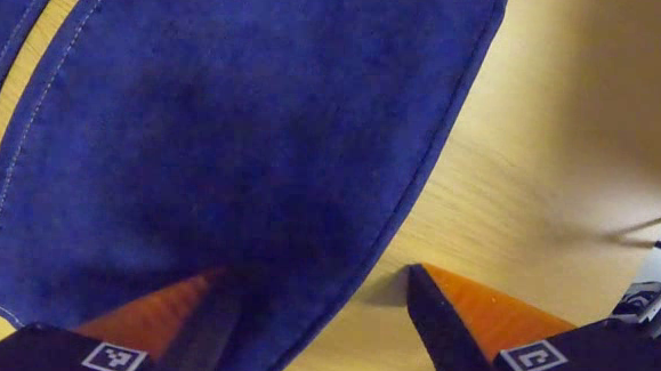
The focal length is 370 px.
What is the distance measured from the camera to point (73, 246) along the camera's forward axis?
13.3cm

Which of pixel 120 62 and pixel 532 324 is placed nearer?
pixel 532 324

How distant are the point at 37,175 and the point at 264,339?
0.429 feet

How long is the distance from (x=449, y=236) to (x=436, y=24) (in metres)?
0.10

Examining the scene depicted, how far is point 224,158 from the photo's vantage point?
0.14 m

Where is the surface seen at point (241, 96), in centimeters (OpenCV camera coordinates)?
(-3.4, -3.8, 13.2)

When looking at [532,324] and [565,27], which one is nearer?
[532,324]

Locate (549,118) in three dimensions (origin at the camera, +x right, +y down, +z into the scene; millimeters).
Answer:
(100, -29, 143)

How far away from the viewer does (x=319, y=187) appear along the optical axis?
0.460ft

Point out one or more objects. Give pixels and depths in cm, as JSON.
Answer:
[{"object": "blue jeans", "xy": [257, 34], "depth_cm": 12.9}, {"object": "yellow wooden table", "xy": [577, 70], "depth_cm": 14.0}, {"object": "cuff", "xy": [109, 287], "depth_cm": 13.5}]

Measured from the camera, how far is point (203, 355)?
0.10 meters

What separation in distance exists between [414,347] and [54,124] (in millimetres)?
200

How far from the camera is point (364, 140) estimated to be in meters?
0.14

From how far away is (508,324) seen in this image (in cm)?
9.5

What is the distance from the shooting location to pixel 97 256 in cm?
13.5

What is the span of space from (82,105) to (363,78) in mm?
121

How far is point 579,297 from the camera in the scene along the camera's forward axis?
0.16 m
